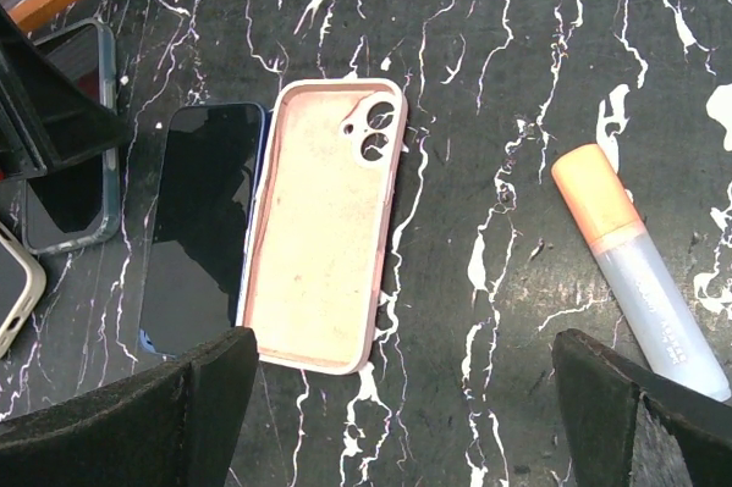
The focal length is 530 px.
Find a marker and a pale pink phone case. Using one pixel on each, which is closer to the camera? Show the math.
Marker: at (678, 354), depth ~ 20.9 cm
Pale pink phone case: at (319, 226), depth ~ 27.9 cm
Depths: 20.9 < 27.9
Answer: marker
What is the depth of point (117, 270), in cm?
32.6
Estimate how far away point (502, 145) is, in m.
0.26
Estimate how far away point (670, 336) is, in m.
0.21
